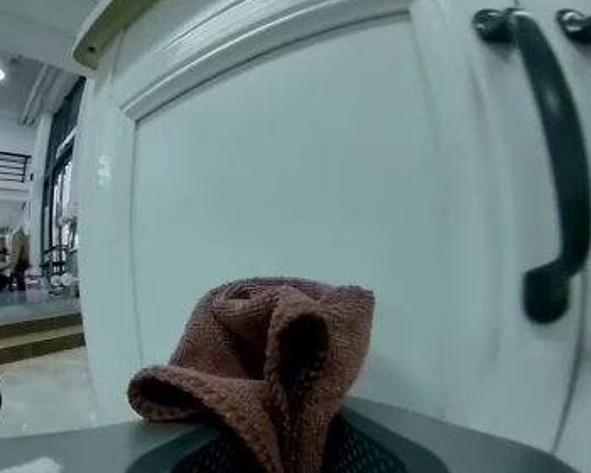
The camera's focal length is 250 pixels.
Given the surface at 216,163 and the surface at 341,65, return the one closer to the camera.
surface at 341,65
Given the surface at 292,53 and the surface at 372,235, return the one closer to the camera.
surface at 372,235
Given the surface at 426,80 and the surface at 240,110, return the one closer to the camera.
surface at 426,80
